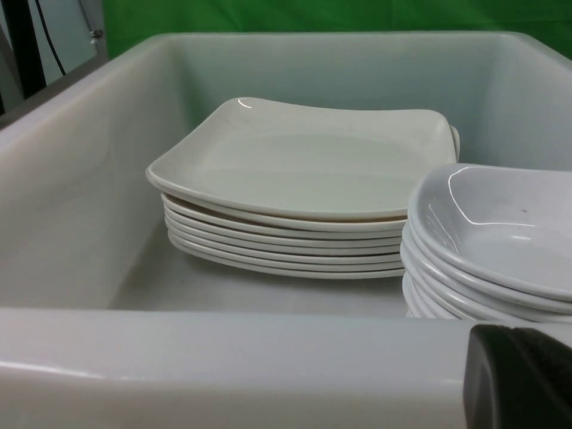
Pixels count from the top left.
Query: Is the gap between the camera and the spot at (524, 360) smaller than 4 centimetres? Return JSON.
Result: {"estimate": false}
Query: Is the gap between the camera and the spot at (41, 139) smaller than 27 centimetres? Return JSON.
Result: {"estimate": false}
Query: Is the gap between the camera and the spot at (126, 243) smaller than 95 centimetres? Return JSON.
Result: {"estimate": true}
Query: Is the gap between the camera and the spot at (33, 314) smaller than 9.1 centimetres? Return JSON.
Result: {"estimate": false}
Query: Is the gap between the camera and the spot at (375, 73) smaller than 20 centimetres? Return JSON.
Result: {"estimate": false}
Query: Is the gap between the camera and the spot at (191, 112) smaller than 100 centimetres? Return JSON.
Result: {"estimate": true}
